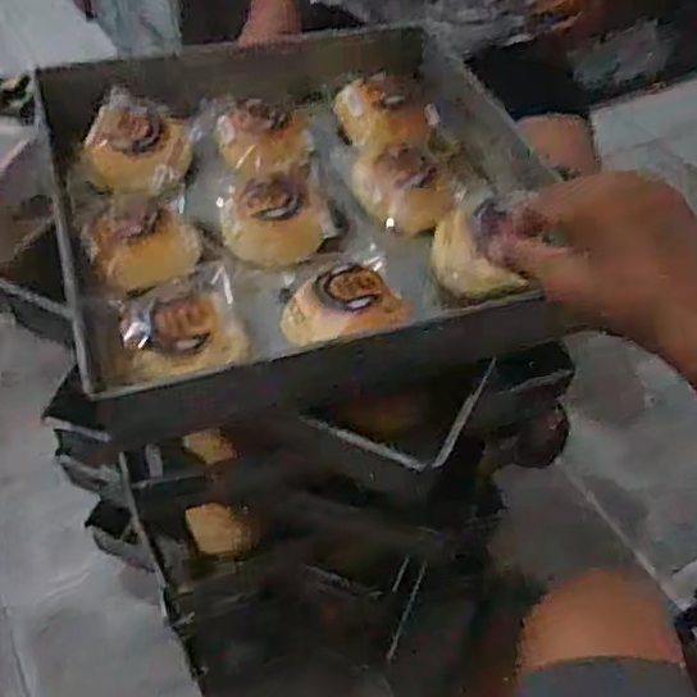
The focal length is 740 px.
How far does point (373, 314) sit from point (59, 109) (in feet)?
1.33

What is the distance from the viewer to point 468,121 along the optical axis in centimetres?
77.8

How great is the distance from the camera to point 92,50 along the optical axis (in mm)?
1996

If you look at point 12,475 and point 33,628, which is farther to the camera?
point 12,475

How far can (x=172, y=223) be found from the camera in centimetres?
61.6

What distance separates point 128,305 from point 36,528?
63.4cm

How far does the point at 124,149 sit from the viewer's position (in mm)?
668

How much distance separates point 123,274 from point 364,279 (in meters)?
0.19

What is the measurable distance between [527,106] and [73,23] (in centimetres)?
153.9

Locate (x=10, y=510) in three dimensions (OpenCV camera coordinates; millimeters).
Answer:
(-483, 232, 1066)

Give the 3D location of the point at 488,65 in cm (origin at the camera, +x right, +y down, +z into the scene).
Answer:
(19.2, -38.6, 101.7)

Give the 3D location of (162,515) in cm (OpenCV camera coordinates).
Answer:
(-19.0, 17.1, 76.0)

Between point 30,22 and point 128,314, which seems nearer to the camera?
point 128,314

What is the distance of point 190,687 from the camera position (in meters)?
0.93

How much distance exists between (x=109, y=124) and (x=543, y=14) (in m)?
0.58

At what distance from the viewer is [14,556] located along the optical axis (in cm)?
102.5

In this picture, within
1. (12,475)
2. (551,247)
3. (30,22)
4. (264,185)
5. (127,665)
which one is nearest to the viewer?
(551,247)

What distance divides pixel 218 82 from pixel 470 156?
27.0 cm

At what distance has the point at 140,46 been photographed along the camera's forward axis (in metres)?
1.73

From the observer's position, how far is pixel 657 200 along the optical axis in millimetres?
385

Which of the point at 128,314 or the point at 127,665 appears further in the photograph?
the point at 127,665

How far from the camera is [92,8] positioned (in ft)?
6.46

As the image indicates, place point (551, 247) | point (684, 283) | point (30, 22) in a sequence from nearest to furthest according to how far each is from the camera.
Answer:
point (684, 283) → point (551, 247) → point (30, 22)
